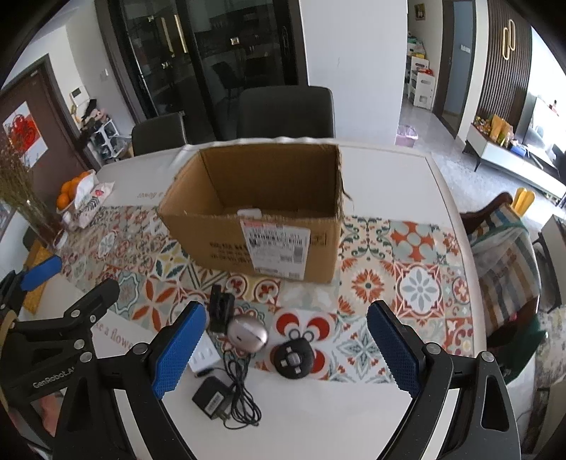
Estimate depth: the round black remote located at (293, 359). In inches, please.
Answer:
9.7 in.
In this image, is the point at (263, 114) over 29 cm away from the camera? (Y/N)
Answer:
Y.
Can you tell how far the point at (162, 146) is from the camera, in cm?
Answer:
72.5 cm.
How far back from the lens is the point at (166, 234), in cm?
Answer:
43.1 cm.
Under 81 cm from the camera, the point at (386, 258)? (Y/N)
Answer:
Y.
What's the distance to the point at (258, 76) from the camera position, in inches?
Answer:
45.4 in.
